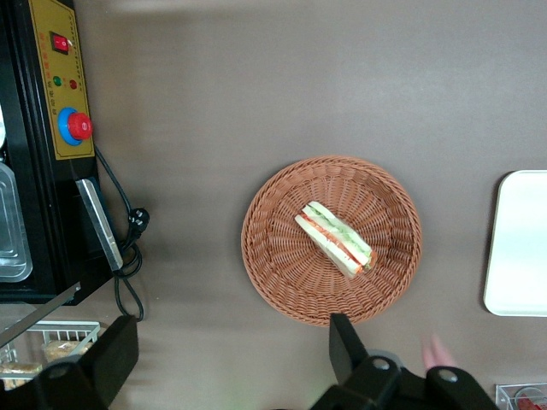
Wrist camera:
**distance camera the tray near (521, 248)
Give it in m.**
Roughly 0.581m.

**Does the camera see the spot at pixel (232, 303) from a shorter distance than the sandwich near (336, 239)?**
no

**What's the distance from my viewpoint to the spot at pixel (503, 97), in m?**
Looks like 0.532m.

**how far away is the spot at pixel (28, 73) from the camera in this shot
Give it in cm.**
43.4cm.

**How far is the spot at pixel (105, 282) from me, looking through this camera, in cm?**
60.7cm, roughly.

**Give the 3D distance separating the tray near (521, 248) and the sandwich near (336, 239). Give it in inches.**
Just about 13.9in.

